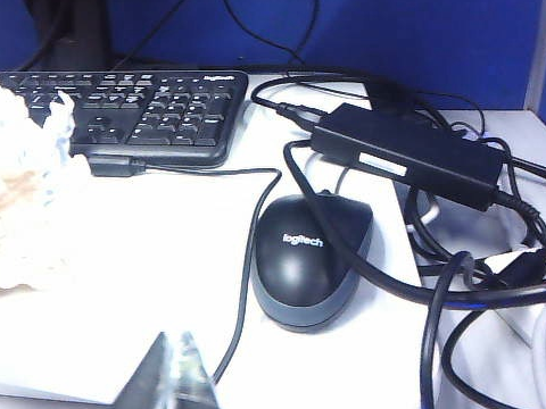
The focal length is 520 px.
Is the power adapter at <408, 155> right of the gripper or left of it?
right
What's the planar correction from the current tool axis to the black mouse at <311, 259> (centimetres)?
right: 4.9 cm, down: 9.7 cm
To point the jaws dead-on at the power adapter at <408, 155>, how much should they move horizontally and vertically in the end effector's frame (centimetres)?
right: 13.5 cm, down: 11.8 cm
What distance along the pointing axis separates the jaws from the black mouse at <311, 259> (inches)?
approximately 4.7 in
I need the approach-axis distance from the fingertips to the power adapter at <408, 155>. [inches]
approximately 9.5 in
